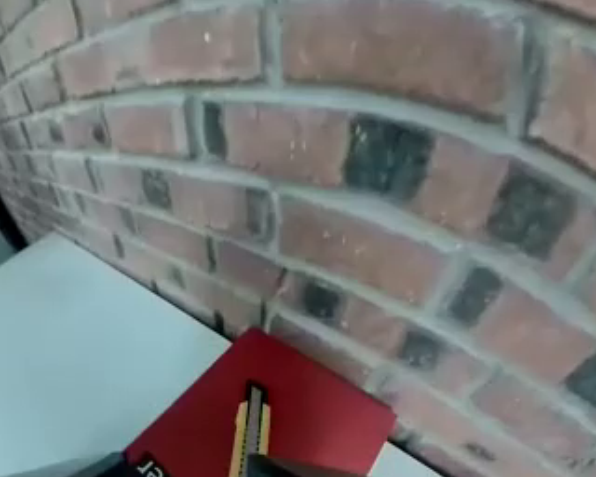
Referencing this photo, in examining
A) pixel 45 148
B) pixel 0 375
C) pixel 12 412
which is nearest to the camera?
pixel 12 412

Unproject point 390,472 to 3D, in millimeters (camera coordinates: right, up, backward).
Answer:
(106, -208, -219)

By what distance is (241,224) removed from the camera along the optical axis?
23.3cm

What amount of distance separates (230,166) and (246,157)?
0.058ft

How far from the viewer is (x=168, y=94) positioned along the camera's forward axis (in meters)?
0.20

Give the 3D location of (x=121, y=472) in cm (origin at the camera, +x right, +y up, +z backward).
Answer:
(-5.5, -7.8, -6.0)

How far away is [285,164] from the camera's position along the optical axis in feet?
0.62

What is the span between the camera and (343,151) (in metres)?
0.17

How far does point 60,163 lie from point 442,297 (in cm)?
46.8

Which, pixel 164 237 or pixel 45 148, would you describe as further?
pixel 45 148

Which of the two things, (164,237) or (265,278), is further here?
(164,237)

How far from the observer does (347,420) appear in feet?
0.74

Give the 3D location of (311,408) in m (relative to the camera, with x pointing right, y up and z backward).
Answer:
(0.021, -0.147, -0.227)

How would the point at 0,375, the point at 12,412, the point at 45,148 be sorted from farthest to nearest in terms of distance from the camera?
the point at 45,148 → the point at 0,375 → the point at 12,412

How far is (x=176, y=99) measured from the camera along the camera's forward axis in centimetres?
19.7

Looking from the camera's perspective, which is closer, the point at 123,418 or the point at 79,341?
the point at 123,418

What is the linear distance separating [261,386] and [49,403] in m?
0.26

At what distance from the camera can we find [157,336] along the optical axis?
0.30 meters

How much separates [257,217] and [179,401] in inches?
6.98

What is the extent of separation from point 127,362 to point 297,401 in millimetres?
206

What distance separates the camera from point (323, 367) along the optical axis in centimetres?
26.4

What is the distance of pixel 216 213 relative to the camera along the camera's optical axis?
0.781 feet

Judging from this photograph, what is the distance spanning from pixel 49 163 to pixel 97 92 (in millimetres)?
222
